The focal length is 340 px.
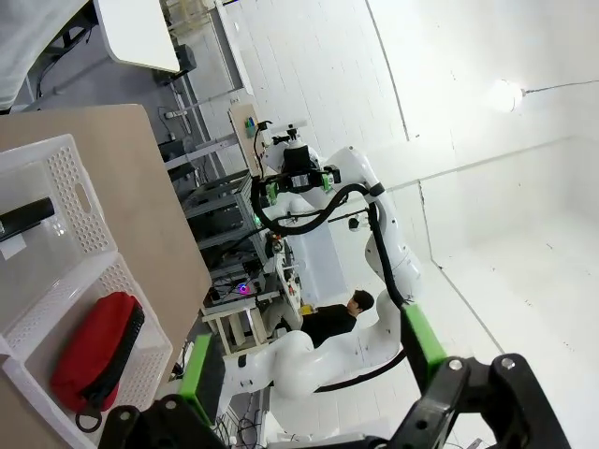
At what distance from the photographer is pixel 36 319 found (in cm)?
32.3

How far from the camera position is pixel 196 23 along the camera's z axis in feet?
10.649

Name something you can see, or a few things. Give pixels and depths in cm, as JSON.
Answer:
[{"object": "stapler", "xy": [23, 220], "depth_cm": 35.9}, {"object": "pouch", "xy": [94, 351], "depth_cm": 38.2}]

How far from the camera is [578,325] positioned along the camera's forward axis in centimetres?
224.0

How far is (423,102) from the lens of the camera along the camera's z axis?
3.489 m

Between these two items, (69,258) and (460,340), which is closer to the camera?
(69,258)

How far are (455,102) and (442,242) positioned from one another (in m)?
1.769

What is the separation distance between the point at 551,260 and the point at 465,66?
2.465 metres

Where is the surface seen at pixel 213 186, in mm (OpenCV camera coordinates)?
(-676, -388, 2840)

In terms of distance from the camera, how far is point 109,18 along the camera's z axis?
0.747 m

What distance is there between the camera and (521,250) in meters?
3.532

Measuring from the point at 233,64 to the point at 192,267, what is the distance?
317.0cm

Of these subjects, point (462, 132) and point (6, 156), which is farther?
point (462, 132)

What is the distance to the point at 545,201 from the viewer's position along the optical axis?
3724mm

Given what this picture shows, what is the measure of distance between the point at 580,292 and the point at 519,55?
2.841 metres

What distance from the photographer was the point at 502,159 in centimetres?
361.6

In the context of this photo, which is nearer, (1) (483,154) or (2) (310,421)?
(2) (310,421)

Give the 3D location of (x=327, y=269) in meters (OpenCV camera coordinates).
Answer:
(0.260, 0.288, 2.547)
